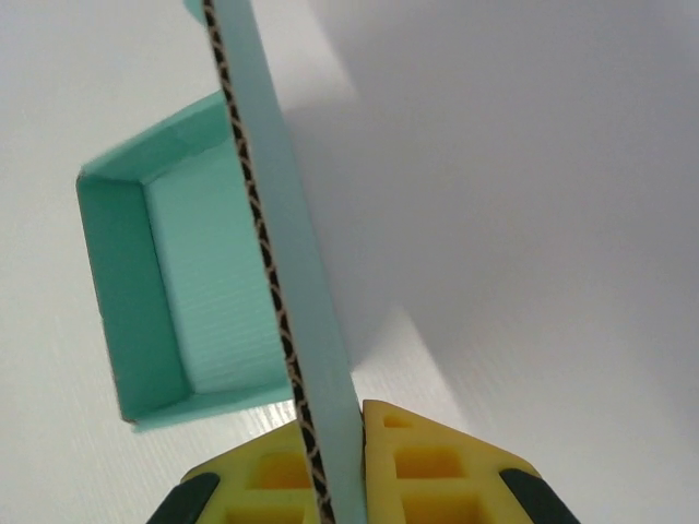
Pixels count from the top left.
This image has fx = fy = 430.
Operator: which of the spot at x=197, y=485 and the spot at x=435, y=281 does the camera see from farther away
Robot: spot at x=435, y=281
Operator: The spot at x=80, y=301 to the spot at x=197, y=485, how far? Answer in meters. Digits only.
Robot: 0.247
Operator: What's the range from the camera to the spot at x=514, y=174? Answer in meters. Digits only.
Robot: 0.196
Operator: Of the spot at x=423, y=142 and the spot at x=27, y=474, which is a longer way from the camera?
Robot: spot at x=27, y=474
